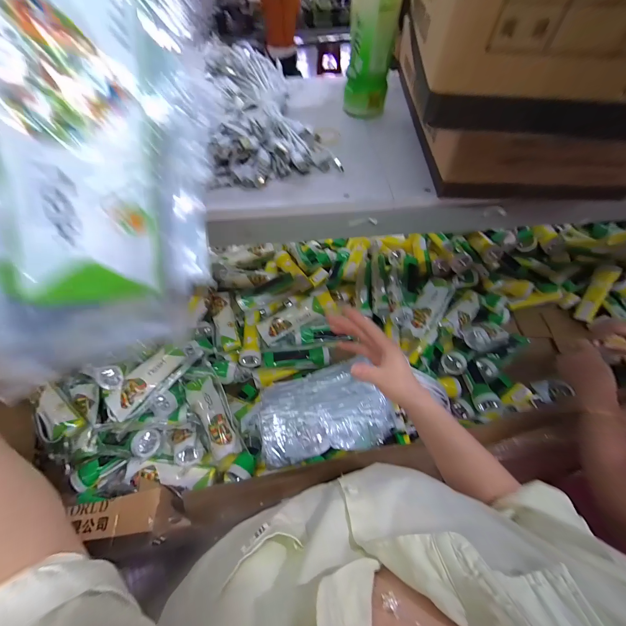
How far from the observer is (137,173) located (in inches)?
6.40

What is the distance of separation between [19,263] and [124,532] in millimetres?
463

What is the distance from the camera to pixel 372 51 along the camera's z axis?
35.5 cm

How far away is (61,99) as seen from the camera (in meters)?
0.14

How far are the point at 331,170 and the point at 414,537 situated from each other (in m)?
0.39

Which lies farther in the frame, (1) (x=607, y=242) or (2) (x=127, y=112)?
(1) (x=607, y=242)

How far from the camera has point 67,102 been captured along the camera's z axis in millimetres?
140

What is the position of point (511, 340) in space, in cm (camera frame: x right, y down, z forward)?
(54.9, 7.6, 73.2)

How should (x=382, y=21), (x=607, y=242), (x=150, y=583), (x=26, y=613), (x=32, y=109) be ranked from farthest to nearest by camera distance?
1. (x=607, y=242)
2. (x=150, y=583)
3. (x=382, y=21)
4. (x=26, y=613)
5. (x=32, y=109)

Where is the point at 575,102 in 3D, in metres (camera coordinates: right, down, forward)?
(0.191, -0.153, 0.193)

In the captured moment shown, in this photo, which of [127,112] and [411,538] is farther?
[411,538]

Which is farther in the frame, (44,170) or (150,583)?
(150,583)

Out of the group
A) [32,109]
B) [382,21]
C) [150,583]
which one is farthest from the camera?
[150,583]

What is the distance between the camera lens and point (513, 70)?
177 millimetres

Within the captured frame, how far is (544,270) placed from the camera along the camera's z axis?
77.2 centimetres

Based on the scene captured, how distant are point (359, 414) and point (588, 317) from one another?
2.143 feet

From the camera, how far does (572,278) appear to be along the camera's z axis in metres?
0.70

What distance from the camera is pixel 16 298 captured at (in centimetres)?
15.4

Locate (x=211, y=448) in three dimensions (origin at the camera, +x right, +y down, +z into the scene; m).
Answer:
(-0.208, 0.277, 0.540)

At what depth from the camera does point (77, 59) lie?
5.44 inches

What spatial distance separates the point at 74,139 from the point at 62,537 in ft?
1.04

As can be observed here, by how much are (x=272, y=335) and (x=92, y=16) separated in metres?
0.58

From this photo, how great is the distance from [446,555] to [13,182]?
0.35m
